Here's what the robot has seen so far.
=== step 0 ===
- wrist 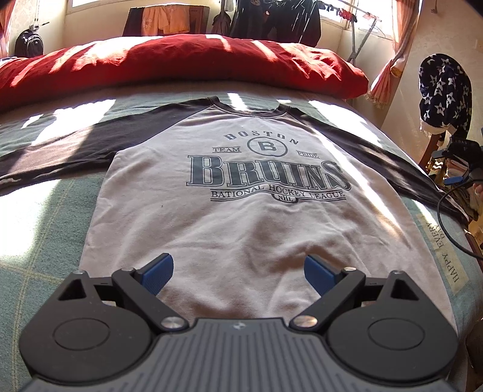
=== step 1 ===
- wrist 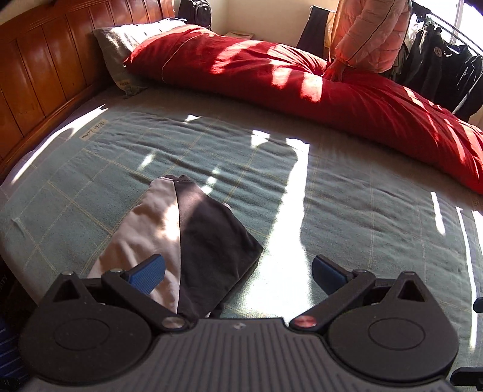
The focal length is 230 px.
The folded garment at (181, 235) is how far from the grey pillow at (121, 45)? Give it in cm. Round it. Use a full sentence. Measured in 3D, the distance from the grey pillow at (121, 45) to the folded garment at (181, 235) is 92 cm.
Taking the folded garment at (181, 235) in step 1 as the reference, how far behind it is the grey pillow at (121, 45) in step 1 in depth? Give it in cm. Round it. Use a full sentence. Along the optical axis, the grey pillow at (121, 45) in step 1 lies beyond the folded garment at (181, 235) in step 1 by 34 cm.
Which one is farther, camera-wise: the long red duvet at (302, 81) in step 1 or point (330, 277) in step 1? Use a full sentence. When the long red duvet at (302, 81) in step 1 and point (330, 277) in step 1 are compared by camera distance, the farther is the long red duvet at (302, 81) in step 1.
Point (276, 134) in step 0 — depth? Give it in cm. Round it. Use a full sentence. Point (276, 134) in step 0 lies at roughly 37 cm from the camera.
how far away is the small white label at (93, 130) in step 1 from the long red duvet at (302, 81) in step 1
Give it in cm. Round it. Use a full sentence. The Euclidean distance from the long red duvet at (302, 81) in step 1 to the small white label at (93, 130) in step 1 measures 70 cm.
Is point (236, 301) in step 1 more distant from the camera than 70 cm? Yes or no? No
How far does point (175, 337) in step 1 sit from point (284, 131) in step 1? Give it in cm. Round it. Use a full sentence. Point (284, 131) in step 1 and point (175, 337) in step 1 are 64 cm apart.
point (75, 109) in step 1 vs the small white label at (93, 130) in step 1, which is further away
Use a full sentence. Between the small white label at (93, 130) in step 1 and point (75, 109) in step 1, the one that lies farther from the camera is point (75, 109) in step 1.
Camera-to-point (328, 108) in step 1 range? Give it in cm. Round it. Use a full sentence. Looking through the camera, point (328, 108) in step 1 is about 61 cm away.
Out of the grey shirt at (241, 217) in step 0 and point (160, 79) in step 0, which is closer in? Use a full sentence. Between the grey shirt at (241, 217) in step 0 and point (160, 79) in step 0, the lens is nearest to the grey shirt at (241, 217) in step 0.
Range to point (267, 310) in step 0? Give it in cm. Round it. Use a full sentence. The camera sees point (267, 310) in step 0 at a depth of 16 cm.
